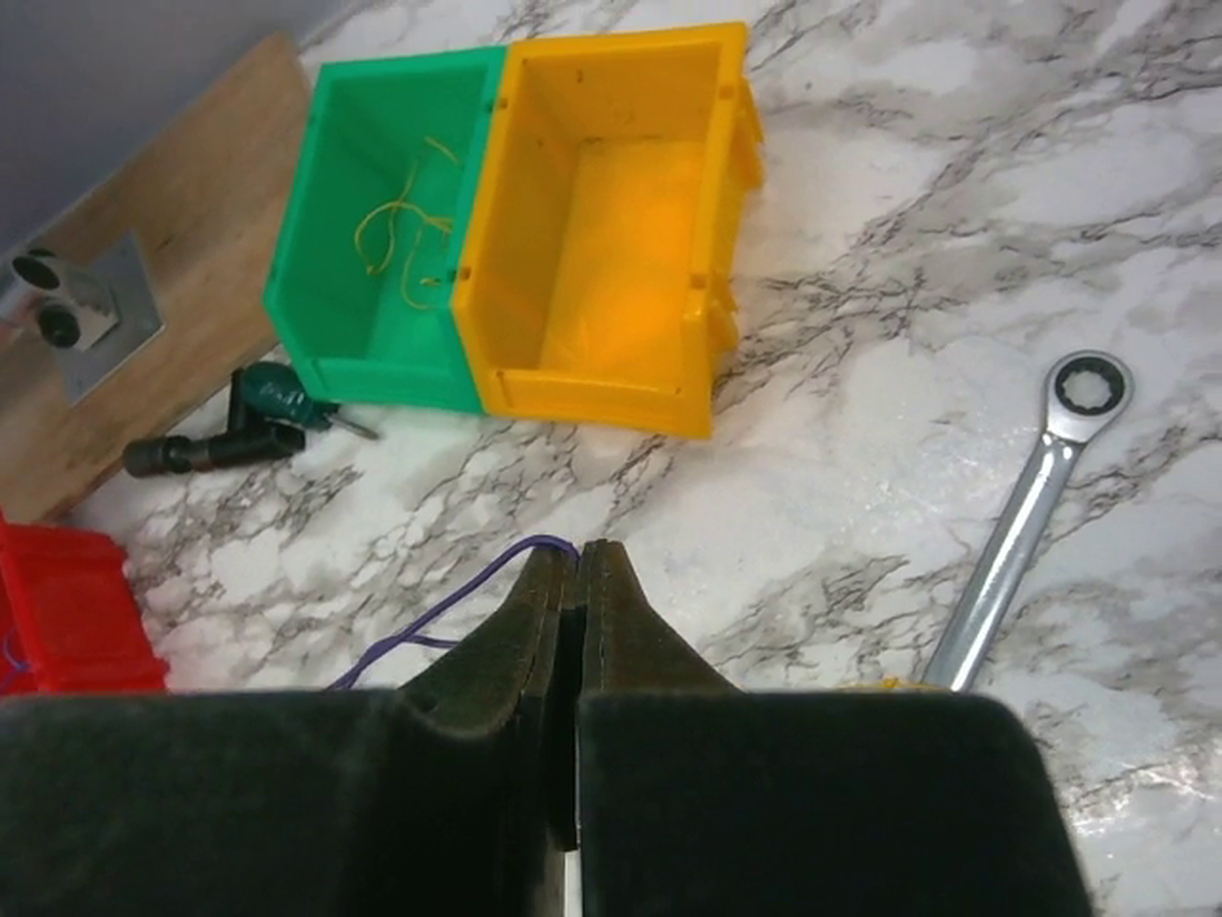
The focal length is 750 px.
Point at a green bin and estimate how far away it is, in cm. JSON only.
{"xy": [375, 232], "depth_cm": 45.2}
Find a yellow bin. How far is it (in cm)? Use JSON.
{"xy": [611, 213], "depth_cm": 41.8}
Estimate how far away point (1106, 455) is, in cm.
31.5
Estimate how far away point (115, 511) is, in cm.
52.0
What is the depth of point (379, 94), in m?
0.412
